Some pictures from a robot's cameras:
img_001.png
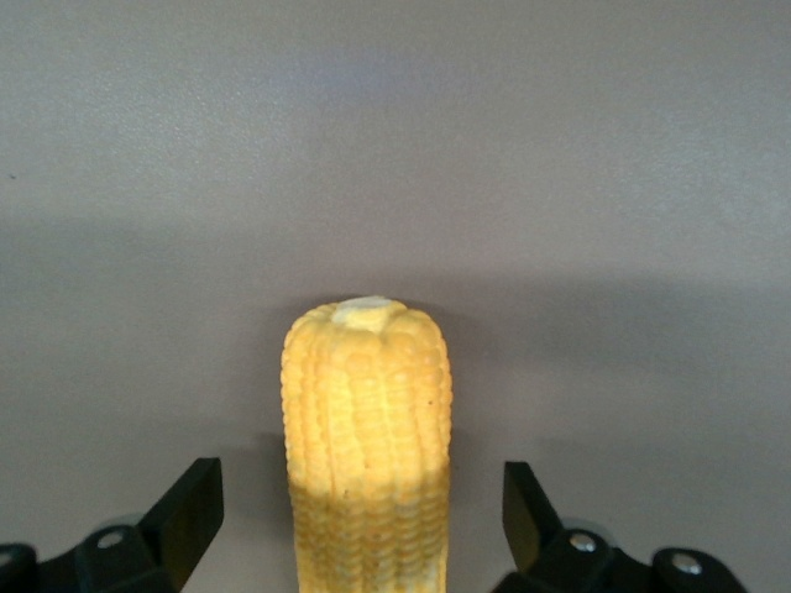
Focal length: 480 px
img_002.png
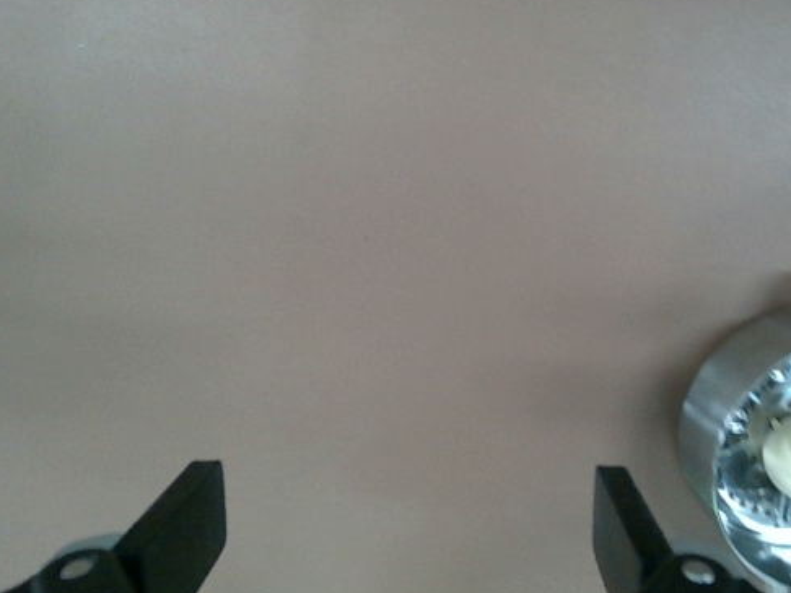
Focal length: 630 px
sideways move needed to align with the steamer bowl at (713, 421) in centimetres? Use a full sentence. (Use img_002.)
Laterally, the steamer bowl at (713, 421) lies away from the gripper tips by 22.3 centimeters right.

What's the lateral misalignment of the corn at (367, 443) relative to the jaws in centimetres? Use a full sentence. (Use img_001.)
In the left-right direction, the corn at (367, 443) is displaced from the claw by 0.2 centimeters right.

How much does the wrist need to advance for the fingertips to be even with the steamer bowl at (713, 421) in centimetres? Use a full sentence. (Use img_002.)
The forward distance from the fingertips along the gripper's pointing direction to the steamer bowl at (713, 421) is 33.2 centimeters.

